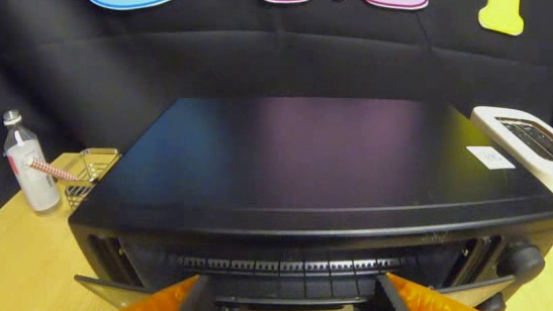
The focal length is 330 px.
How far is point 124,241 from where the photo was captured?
0.17 m

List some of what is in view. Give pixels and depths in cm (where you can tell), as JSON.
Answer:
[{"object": "white toaster", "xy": [539, 153], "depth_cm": 30.8}, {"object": "clear bottle", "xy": [28, 174]}, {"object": "black toaster oven", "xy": [301, 169], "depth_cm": 21.4}, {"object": "wire basket", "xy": [94, 168]}]

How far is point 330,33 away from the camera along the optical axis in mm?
628

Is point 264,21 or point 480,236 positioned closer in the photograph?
point 480,236

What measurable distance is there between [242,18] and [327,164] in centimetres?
51.1

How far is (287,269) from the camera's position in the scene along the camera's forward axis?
319 millimetres

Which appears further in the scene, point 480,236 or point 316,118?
point 316,118

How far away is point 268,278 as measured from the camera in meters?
0.31

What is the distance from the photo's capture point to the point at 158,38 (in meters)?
0.61

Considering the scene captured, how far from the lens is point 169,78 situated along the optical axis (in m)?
0.66

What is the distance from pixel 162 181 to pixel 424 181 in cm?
16.8

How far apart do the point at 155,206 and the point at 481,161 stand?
233 millimetres

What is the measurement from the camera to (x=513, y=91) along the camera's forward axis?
27.51 inches

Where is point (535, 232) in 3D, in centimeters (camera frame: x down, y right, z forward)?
(5.9, 16.6, 16.1)

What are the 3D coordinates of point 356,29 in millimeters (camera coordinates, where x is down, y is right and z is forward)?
(-298, 162, 623)

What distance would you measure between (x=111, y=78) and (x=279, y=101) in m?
0.49

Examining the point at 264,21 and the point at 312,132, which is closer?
the point at 312,132

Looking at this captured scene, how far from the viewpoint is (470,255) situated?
18.3 cm
